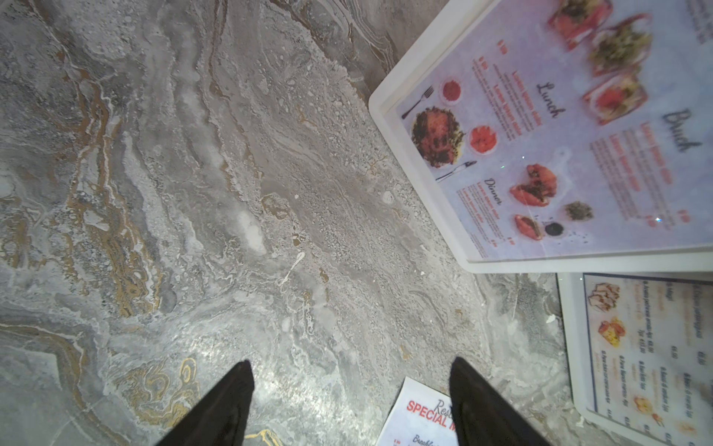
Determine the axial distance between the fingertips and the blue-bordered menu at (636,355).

Roughly 0.085m.

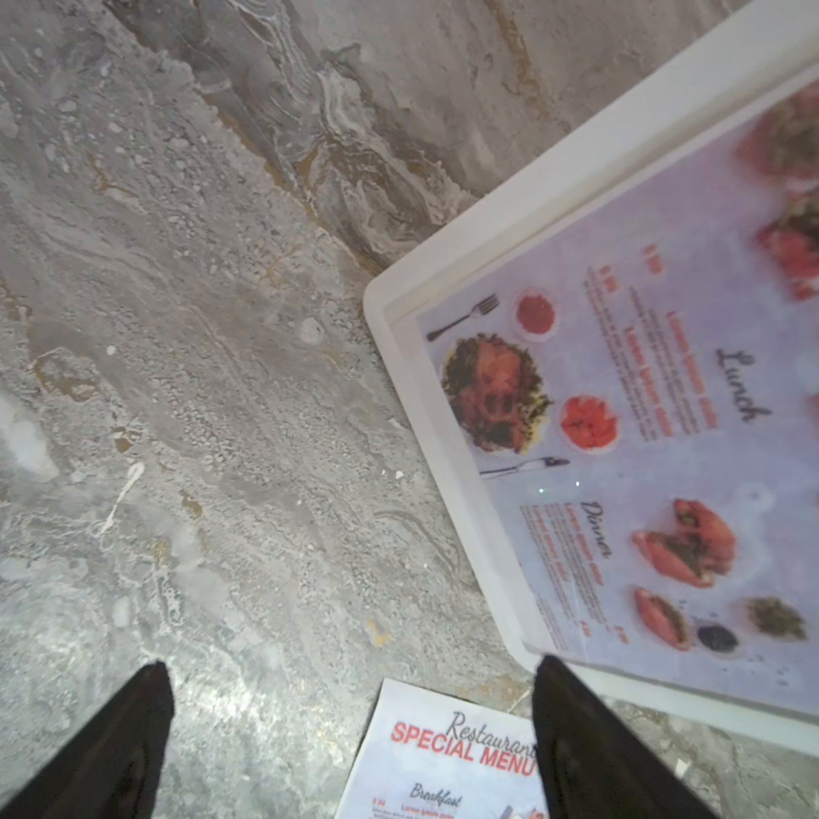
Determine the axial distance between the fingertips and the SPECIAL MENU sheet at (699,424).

Roughly 0.048m.

